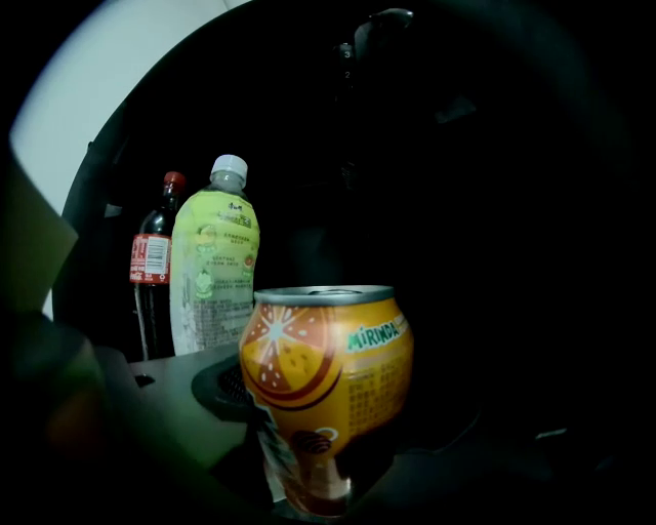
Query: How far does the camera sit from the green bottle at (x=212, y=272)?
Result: around 7.8 cm
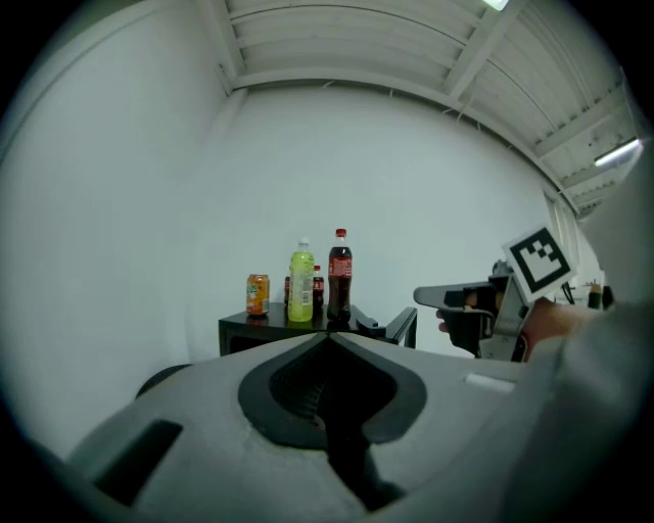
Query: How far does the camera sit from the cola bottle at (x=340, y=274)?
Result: around 37.6 cm
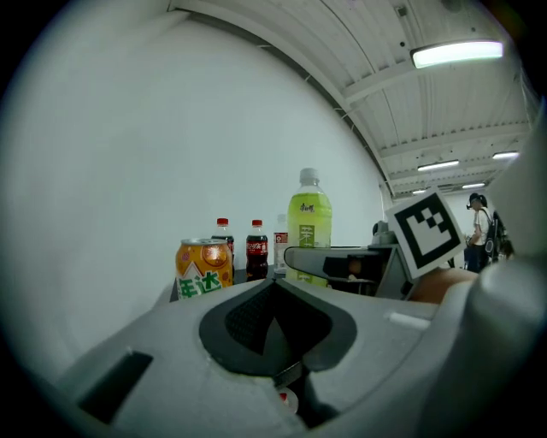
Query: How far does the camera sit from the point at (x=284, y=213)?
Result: around 60.5 cm
